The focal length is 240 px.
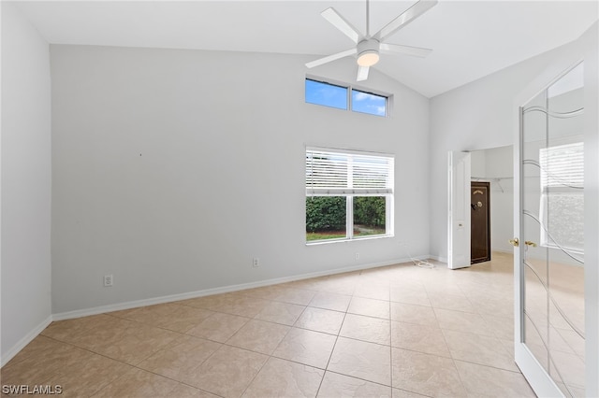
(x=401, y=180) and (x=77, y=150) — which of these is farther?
(x=401, y=180)

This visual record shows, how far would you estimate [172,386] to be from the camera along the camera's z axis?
159 cm

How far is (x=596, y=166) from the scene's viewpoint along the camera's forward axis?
968mm

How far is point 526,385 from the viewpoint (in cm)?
159

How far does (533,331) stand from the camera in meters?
1.65

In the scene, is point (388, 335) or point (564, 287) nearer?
point (564, 287)

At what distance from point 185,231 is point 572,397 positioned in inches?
133

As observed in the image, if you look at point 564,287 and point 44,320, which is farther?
point 44,320

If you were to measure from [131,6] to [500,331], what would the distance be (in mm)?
4596

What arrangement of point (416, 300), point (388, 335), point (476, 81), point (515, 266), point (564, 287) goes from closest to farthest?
point (564, 287) → point (515, 266) → point (388, 335) → point (416, 300) → point (476, 81)

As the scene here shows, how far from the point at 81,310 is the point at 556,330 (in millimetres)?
4036

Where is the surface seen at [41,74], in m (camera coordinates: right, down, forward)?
(-2.51, -1.22, 2.32)

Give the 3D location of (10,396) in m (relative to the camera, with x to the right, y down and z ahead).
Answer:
(-1.85, 1.27, 1.52)

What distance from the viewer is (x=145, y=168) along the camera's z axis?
9.15 ft

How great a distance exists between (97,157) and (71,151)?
224 millimetres

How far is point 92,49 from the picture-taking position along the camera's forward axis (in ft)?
8.43

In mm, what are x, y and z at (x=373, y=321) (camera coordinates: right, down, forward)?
(756, 1251, 2424)

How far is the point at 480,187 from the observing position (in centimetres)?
491

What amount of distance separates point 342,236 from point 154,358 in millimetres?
3025

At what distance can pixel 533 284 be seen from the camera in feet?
5.44

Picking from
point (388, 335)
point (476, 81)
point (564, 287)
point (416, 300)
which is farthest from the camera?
point (476, 81)

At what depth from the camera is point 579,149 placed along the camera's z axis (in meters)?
1.17

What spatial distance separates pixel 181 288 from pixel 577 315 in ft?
11.2
